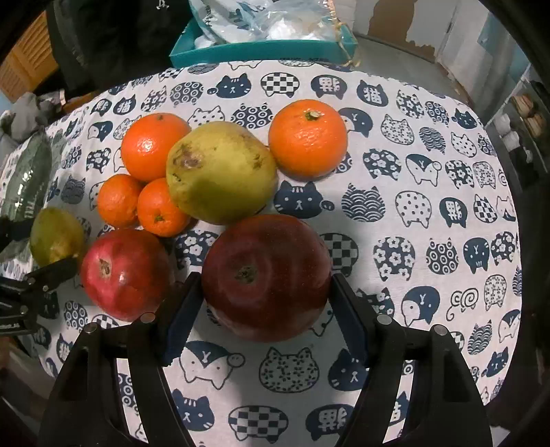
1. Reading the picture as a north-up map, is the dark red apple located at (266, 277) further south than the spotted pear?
Yes
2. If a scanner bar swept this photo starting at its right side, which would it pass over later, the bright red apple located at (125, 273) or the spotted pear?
The bright red apple
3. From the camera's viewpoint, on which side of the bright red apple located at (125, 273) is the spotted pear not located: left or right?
Left
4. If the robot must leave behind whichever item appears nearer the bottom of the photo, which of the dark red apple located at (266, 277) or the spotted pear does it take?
The spotted pear
